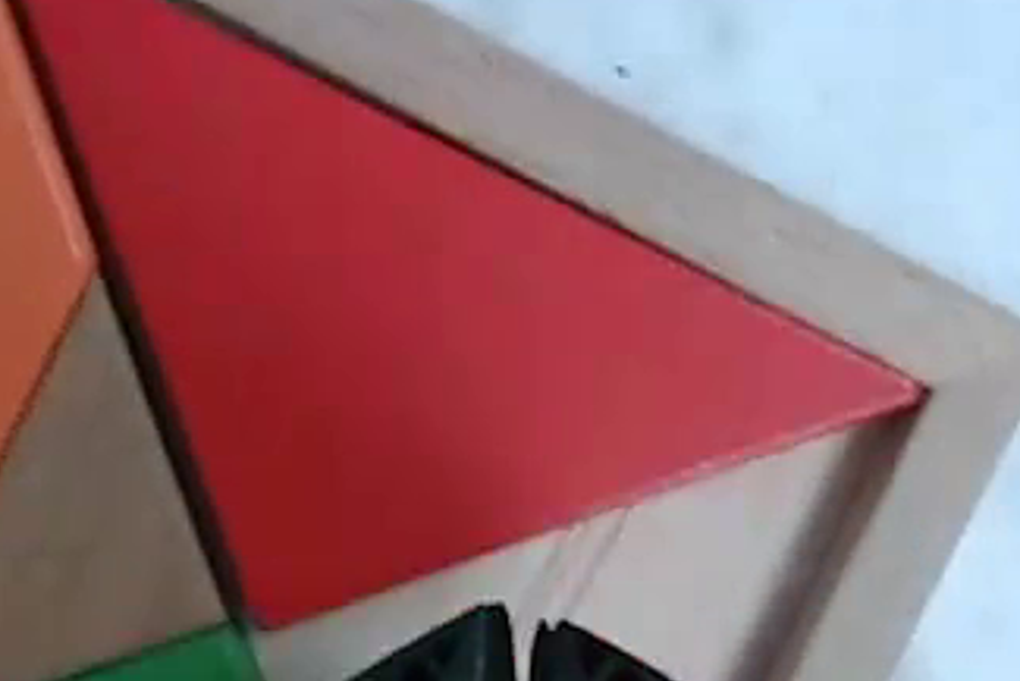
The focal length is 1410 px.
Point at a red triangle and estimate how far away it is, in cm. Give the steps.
Location: (409, 353)
Opposite edges: (242, 598), (469, 154)
Size in the image = sqrt((469 - 242)**2 + (598 - 154)**2) = 499 px
Actual size ~ 5.3 cm
Distance = focal length * actual size / size in the image = 1410 * 5.3 / 499 = 15.0 cm
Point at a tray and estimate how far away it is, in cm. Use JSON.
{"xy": [535, 130], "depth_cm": 14.9}
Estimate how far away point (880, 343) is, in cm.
15.3
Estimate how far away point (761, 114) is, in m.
0.151
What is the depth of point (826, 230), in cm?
15.2
